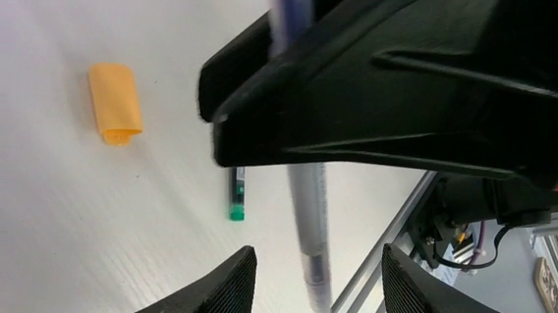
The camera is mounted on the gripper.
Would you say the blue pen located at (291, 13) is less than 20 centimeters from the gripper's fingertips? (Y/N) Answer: Y.
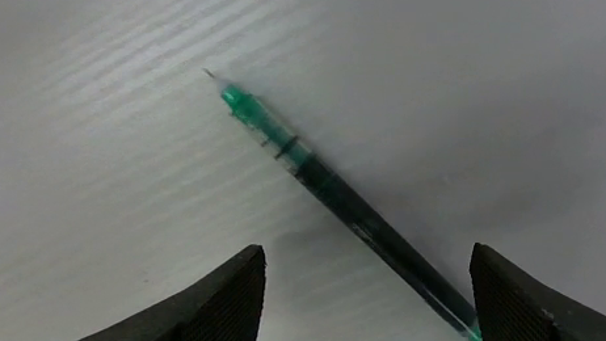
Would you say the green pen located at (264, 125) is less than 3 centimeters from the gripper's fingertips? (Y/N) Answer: N.
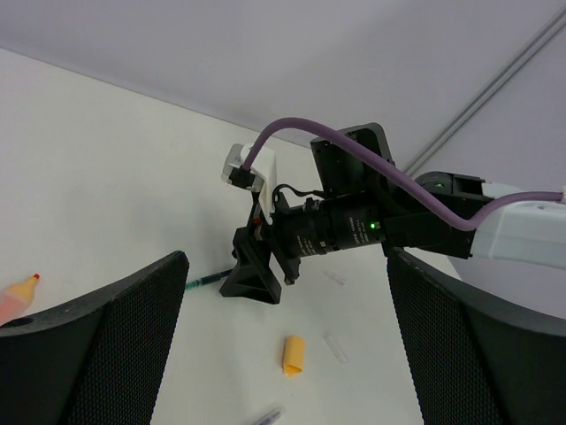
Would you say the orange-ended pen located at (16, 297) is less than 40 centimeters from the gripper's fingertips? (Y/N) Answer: Y.
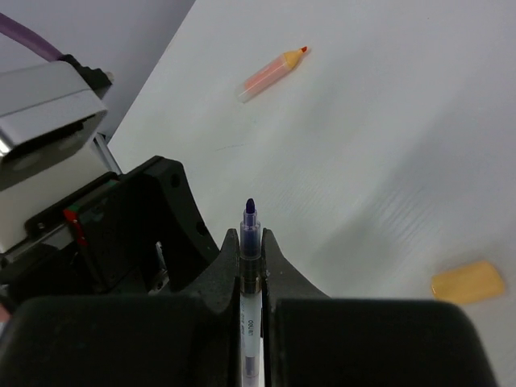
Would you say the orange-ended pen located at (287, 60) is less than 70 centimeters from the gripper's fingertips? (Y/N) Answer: Y.
